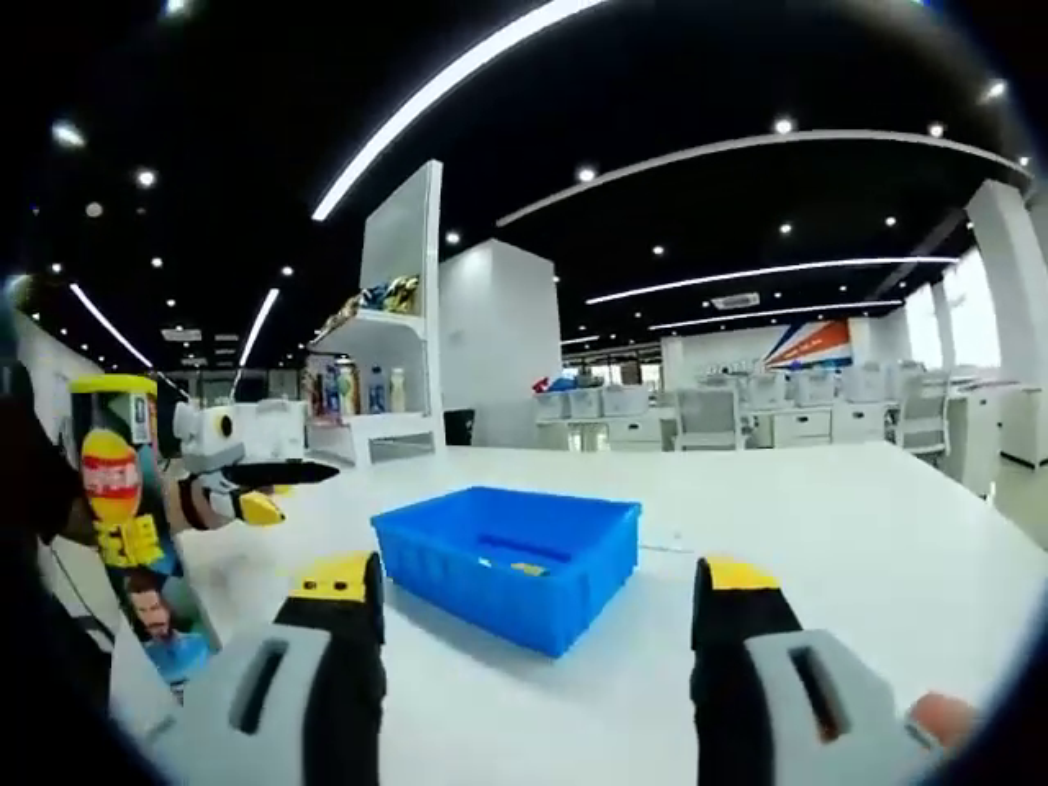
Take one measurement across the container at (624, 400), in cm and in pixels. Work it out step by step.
Physical span: about 35.1 cm
Edges: (603, 401), (647, 401)
Span in the image = 647 - 603 = 44 px
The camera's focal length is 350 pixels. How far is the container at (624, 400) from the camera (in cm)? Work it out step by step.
Distance from the camera = focal length * physical span / span in the image = 350 * 35.1 / 44 = 279.2 cm
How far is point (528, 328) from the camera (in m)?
3.46
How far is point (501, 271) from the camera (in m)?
3.23
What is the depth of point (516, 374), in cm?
321.9
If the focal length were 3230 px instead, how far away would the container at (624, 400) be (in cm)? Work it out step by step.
Distance from the camera = focal length * physical span / span in the image = 3230 * 35.1 / 44 = 2576.7 cm
